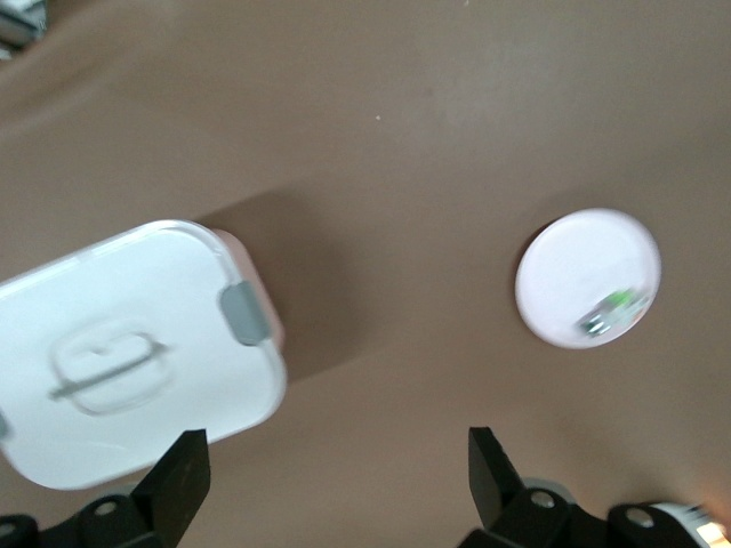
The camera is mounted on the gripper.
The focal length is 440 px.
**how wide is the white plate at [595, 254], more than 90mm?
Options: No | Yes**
Yes

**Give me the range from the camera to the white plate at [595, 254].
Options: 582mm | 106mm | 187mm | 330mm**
582mm

